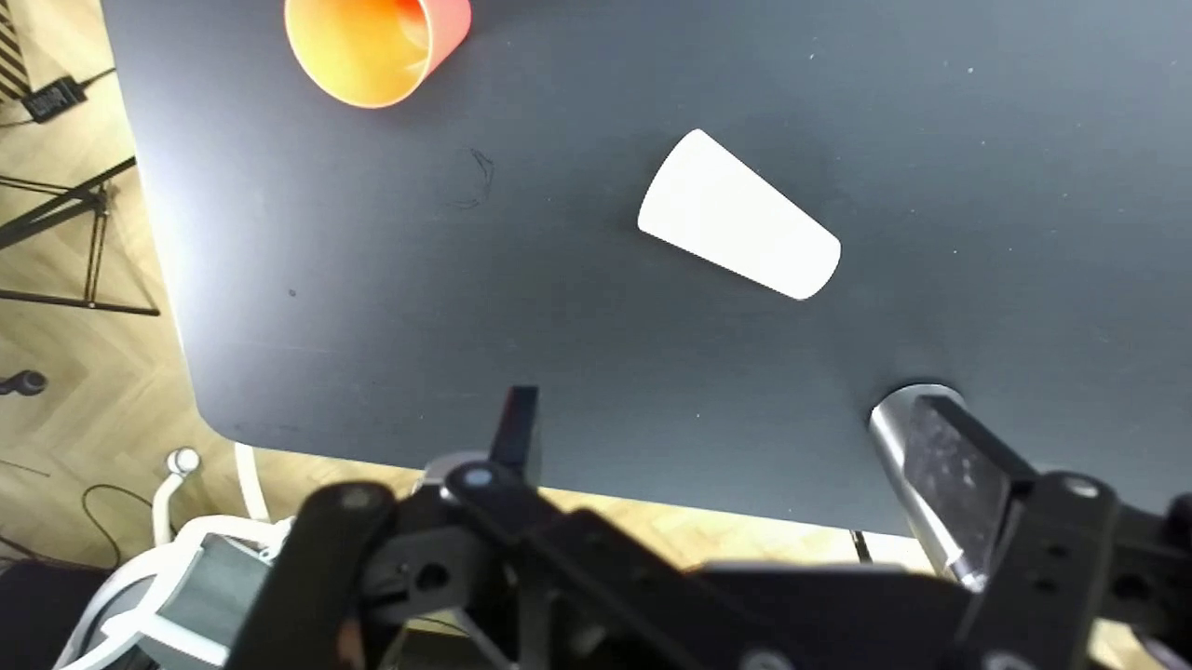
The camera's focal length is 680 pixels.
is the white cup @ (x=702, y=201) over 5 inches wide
no

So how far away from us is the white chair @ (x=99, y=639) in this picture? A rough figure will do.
Roughly 46 inches from the viewpoint.

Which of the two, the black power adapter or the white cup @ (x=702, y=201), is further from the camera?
The black power adapter is deeper.

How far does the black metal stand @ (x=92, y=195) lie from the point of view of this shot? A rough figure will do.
The depth is 54 inches.

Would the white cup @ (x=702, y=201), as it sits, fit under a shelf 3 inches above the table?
yes

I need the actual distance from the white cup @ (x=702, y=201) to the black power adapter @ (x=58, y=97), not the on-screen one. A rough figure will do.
~58 inches

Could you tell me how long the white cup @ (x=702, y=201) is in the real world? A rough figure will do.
About 7 inches, I think.

